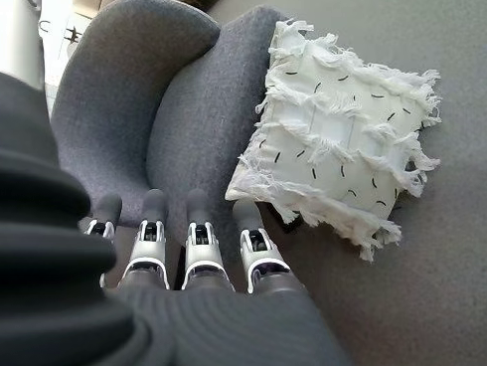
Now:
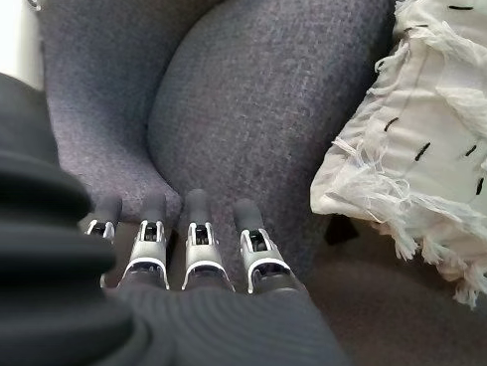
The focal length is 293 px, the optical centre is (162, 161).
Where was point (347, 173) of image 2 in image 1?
[242, 174]
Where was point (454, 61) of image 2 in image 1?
[288, 104]
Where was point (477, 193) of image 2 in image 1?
[314, 177]
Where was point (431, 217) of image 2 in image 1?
[292, 194]
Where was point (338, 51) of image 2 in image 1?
[237, 102]
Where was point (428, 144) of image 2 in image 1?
[279, 153]
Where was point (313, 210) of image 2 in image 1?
[225, 198]
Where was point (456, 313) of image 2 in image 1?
[363, 268]
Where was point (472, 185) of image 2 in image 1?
[309, 173]
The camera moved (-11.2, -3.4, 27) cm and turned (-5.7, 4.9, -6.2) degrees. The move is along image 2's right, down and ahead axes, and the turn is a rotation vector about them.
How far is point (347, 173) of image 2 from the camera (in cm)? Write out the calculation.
In image 1: (242, 174)
Lens distortion: small
Corrected for the turn = (242, 174) rotated by (5.7, -4.9, 6.2) degrees = (215, 152)
Shift in x = 215 - 347 = -132 px
Pixels from centre = 215 - 162 = 53 px
Depth = (focal length * move right - pixels from centre * move ahead) / shift = (293 * (-11.2) - 53 * 27) / (-132) = (-3281.6 - 1431) / (-132) = -4712.6 / (-132) = 35.7 cm
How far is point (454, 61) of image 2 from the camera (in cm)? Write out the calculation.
In image 1: (288, 104)
Lens distortion: too large to triangulate
Depth by eye ≈ 32.1 cm
